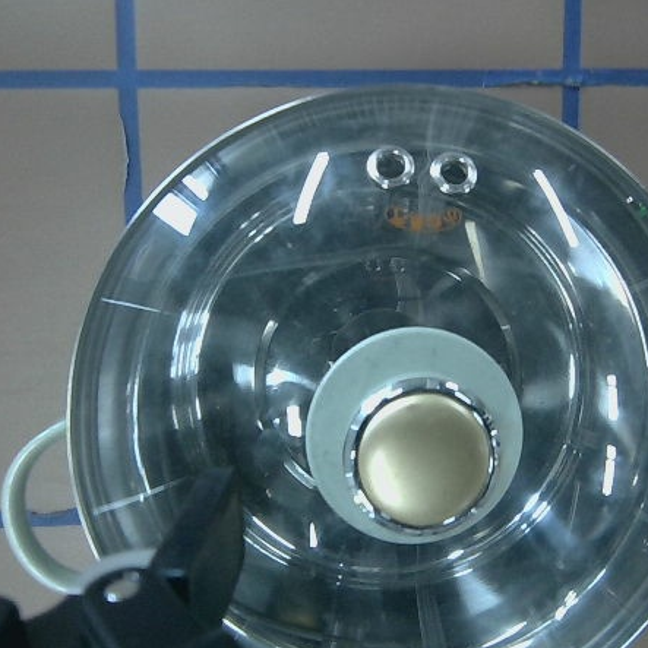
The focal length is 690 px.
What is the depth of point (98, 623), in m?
0.09
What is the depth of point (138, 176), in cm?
36.8
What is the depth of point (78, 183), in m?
0.37
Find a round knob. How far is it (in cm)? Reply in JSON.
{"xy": [423, 448], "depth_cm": 18.8}
